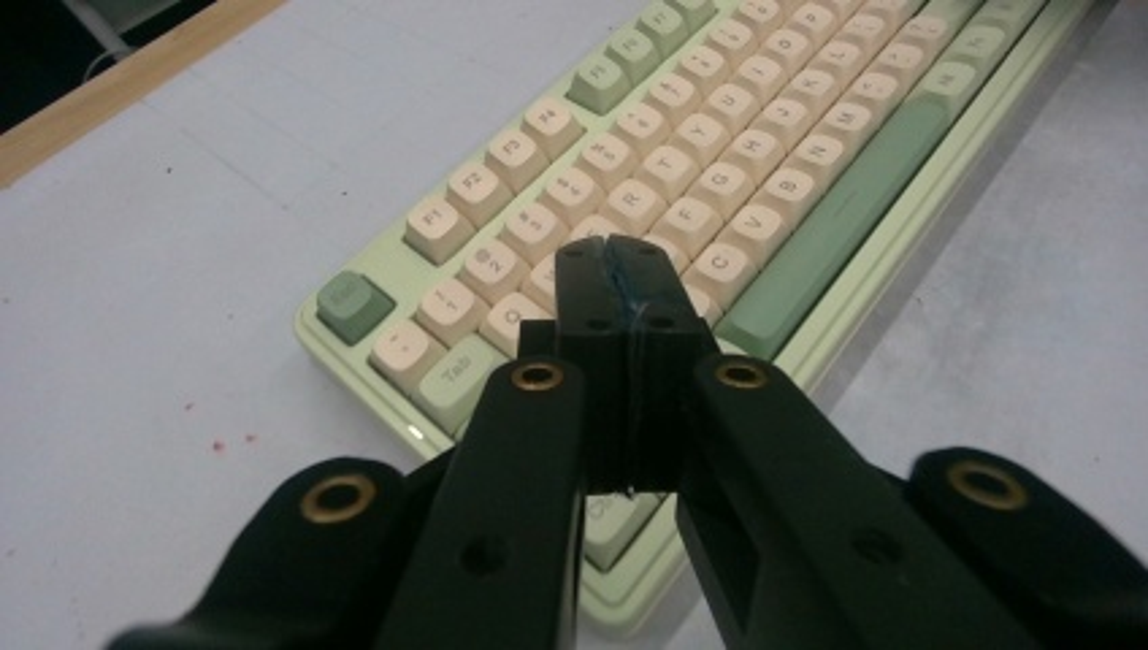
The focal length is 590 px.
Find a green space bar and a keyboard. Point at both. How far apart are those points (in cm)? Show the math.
Green space bar: pixel (762, 318), depth ≈ 16.7 cm
Keyboard: pixel (759, 136), depth ≈ 20.1 cm
Gap in the image plane ≈ 6.3 cm
Depth gap = 20.1 − 16.7 = 3.4 cm
Straight-line distance = √(gap in the image plane² + depth gap²) = √(6.3² + 3.4²) = 7.2 cm
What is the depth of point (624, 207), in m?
0.192
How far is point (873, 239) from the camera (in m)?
0.183
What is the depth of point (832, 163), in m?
0.191
